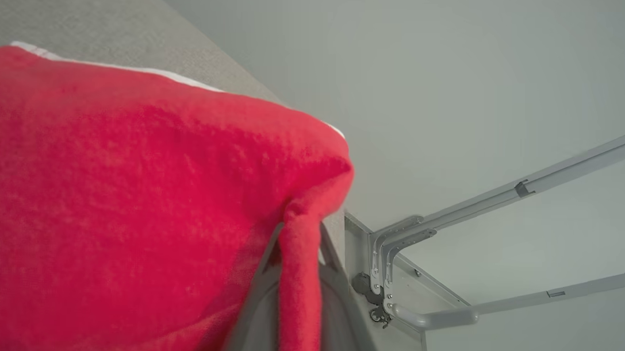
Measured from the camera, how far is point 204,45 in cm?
25.9

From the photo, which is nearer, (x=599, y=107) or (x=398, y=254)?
(x=599, y=107)

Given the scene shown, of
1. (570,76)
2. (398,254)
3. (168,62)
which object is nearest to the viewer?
(168,62)

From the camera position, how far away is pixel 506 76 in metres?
0.563

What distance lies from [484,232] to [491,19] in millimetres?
604

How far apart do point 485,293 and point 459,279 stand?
6.46 inches

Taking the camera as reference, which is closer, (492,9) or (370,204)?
(492,9)

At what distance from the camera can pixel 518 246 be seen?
2.923ft

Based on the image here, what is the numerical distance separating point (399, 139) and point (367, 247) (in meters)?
0.363

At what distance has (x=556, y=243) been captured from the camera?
2.822ft

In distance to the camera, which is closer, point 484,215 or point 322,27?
point 322,27

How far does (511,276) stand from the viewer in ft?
3.290

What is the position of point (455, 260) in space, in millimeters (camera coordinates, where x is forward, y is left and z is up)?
(977, -488, -292)

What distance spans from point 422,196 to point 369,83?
0.373m

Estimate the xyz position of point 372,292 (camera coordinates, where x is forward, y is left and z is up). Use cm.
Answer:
(75.7, -16.4, -31.8)

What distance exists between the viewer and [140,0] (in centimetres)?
22.5

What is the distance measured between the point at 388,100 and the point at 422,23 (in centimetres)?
14.7

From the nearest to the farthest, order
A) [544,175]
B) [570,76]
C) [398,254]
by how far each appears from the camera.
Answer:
1. [570,76]
2. [544,175]
3. [398,254]

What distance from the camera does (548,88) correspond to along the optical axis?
1.872 ft

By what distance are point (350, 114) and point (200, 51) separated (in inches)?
17.12

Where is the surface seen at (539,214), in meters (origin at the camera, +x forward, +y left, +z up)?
(0.790, -0.616, -0.107)

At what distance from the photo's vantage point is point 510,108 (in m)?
0.605

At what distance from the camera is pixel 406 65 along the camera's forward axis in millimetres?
564
